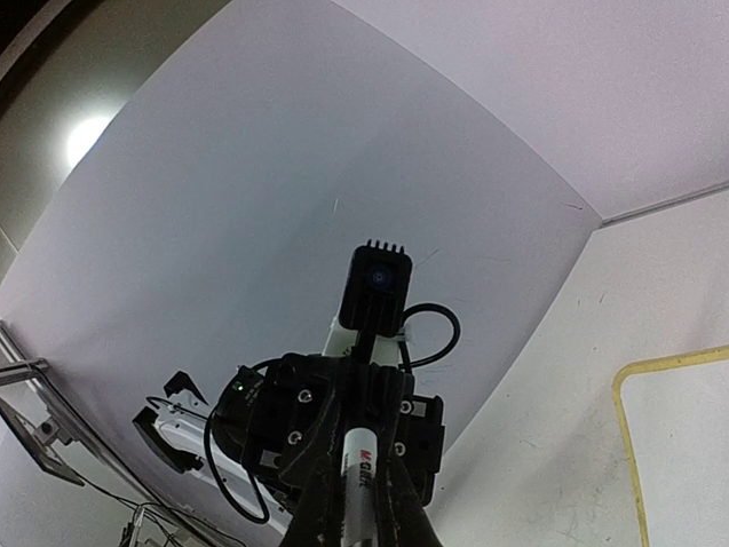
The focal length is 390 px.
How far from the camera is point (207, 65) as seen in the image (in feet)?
2.362

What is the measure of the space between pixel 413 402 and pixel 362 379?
9.7 centimetres

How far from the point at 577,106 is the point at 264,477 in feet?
2.341

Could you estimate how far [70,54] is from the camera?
3.472 feet

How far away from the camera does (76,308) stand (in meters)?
0.652

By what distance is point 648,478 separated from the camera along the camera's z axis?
0.578 feet

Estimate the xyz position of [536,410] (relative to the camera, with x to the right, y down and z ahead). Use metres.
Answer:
(0.265, 0.210, 0.544)

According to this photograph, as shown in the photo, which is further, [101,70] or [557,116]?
[101,70]

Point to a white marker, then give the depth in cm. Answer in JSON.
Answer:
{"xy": [355, 480], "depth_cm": 8.6}

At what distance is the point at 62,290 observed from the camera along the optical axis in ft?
2.131

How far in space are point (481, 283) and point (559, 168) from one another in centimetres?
31.8

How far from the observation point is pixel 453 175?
0.766m

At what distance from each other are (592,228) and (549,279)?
17.5 centimetres

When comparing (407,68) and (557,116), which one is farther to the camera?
(407,68)

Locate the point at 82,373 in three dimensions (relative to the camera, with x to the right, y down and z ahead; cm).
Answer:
(-57.2, 20.4, 64.3)

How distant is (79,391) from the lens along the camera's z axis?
638 millimetres

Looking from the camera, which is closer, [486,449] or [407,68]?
[486,449]

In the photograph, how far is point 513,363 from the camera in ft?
2.463
